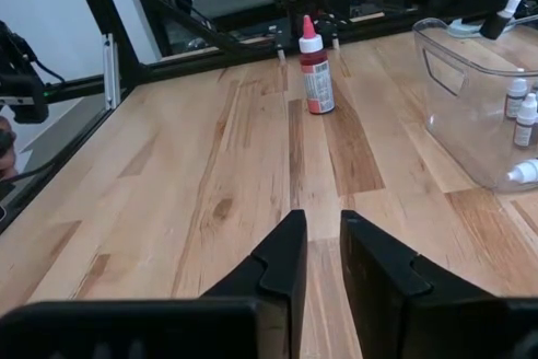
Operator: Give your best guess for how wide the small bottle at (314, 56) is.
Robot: 0.034m
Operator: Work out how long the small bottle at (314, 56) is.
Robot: 0.119m
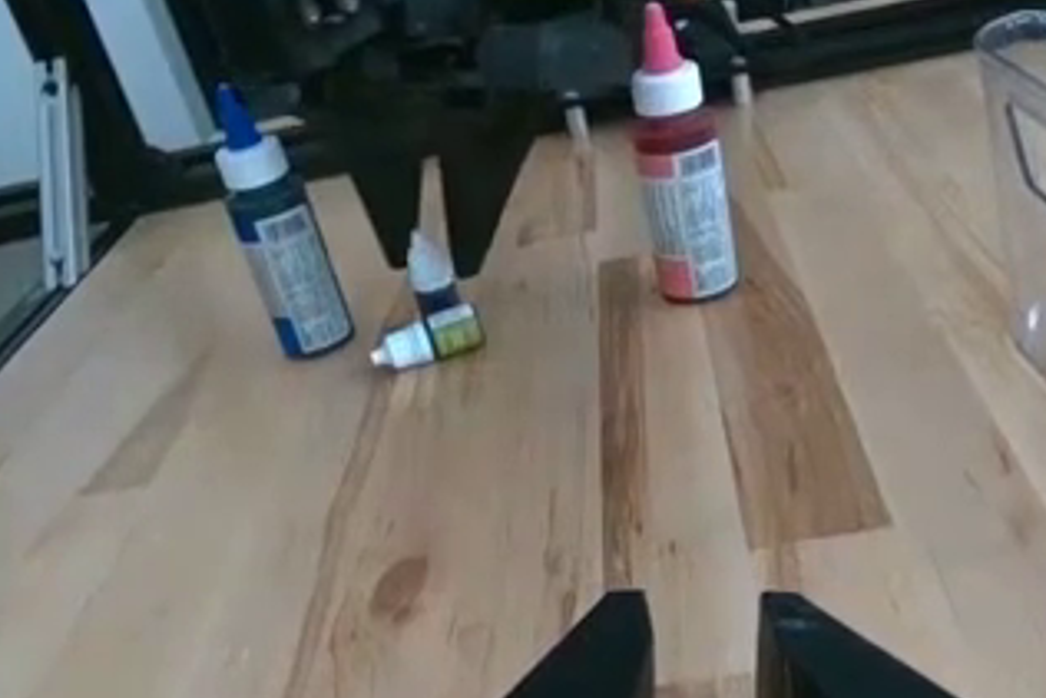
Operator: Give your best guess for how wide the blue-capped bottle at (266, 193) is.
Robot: 0.034m
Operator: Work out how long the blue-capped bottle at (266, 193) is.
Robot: 0.120m
